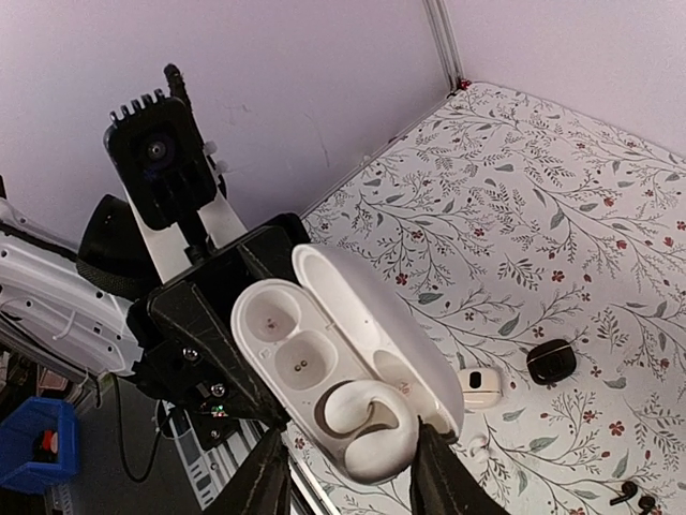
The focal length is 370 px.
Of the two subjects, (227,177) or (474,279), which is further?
(227,177)

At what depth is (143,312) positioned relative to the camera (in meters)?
0.15

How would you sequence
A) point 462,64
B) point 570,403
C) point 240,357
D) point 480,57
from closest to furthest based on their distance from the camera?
point 240,357
point 570,403
point 480,57
point 462,64

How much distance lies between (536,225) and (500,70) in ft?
1.27

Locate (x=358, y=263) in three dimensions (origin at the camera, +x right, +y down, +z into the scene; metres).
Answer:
(0.004, 0.002, 0.090)

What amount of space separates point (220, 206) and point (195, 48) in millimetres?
433

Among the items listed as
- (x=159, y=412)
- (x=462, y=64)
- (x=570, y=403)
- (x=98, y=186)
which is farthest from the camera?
(x=462, y=64)

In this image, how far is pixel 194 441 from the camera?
0.46 m

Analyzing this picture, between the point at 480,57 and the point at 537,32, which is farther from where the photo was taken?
the point at 480,57

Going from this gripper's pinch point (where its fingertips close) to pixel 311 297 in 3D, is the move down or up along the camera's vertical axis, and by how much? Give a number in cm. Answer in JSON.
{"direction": "up", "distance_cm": 4.1}

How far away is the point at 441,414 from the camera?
7.8cm

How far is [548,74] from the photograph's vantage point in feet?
1.78

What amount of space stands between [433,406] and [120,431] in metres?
0.66

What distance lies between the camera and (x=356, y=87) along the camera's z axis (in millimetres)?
650

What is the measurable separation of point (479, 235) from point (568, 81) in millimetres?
353

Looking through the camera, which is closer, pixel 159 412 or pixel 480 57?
pixel 159 412

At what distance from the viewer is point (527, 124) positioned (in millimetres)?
569

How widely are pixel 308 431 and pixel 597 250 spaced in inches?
17.99

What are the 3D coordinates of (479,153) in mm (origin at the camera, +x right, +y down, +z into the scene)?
(229, -171, 573)

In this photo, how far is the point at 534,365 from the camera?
0.34m

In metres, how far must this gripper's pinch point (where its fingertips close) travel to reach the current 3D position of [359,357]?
0.03

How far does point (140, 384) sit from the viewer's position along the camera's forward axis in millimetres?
376

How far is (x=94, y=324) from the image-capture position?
0.32 m

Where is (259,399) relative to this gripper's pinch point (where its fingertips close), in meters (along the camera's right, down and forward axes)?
(-0.025, -0.012, 0.003)

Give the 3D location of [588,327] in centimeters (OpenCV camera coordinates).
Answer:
(28.0, 8.3, 34.8)

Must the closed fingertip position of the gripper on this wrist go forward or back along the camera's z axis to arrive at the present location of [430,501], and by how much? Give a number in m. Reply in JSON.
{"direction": "back", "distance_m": 0.021}

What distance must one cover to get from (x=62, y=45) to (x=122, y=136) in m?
0.45
